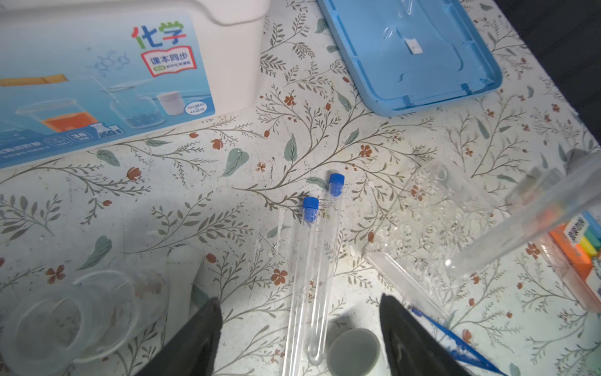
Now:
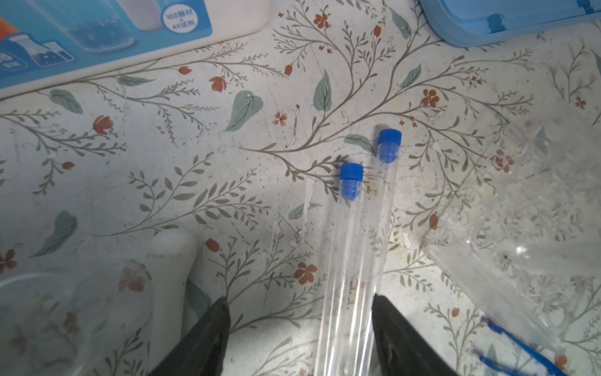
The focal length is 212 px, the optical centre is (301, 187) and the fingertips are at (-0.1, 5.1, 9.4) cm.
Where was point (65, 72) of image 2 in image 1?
[113, 140]
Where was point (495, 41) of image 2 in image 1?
[409, 112]
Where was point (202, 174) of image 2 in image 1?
[204, 207]
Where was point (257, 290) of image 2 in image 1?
[243, 290]
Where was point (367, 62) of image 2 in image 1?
[321, 127]
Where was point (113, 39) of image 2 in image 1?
[151, 121]
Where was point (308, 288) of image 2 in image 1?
[281, 287]
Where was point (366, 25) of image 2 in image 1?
[320, 103]
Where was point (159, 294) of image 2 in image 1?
[172, 295]
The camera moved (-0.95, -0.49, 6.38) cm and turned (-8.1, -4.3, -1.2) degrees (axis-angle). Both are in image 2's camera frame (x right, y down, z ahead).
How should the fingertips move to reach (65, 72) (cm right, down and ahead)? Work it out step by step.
In image 1: (113, 140)
Lens distortion: small
Without the rotation = (113, 140) rotated by (8.1, 4.3, 1.2) degrees = (134, 108)
Shift in x = 134 - 65 = 69 px
Pixels from centre = 134 - 301 = -167 px
Depth = (focal length * move right - pixels from centre * move ahead) / shift = (212 * (-0.95) - (-167) * 6.38) / 69 = (-201.4 - (-1065.46)) / 69 = 864.06 / 69 = 12.5 cm
Right of the camera ≈ -14.0 cm
Down from the camera ≈ -6.4 cm
From the fingertips = (right, down, depth) - fingertips = (-14.0, -6.4, 12.5) - (-0.1, 5.1, 9.4) = (-13.9, -11.5, 3.1) cm
If I closed now, would that point be between the fingertips? no
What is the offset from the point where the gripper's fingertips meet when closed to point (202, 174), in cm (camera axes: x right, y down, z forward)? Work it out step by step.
In image 1: (204, 207)
Lens distortion: small
Without the rotation = (204, 207) rotated by (8.1, 4.3, 1.2) degrees = (223, 175)
Shift in x = 223 - 202 = 21 px
Pixels from centre = 223 - 301 = -78 px
Depth = (focal length * move right - pixels from centre * move ahead) / shift = (212 * (-0.95) - (-78) * 6.38) / 21 = (-201.4 - (-497.64)) / 21 = 296.24 / 21 = 14.1 cm
Right of the camera = (x - centre x) * depth / focal length = (202 - 301) * 14.1 / 212 = -6.6 cm
Down from the camera = (y - centre y) * depth / focal length = (174 - 187) * 14.1 / 212 = -0.9 cm
From the fingertips = (right, down, depth) - fingertips = (-6.6, -0.9, 14.1) - (-0.1, 5.1, 9.4) = (-6.5, -6.0, 4.7) cm
If I closed now, would that point be between the fingertips? no
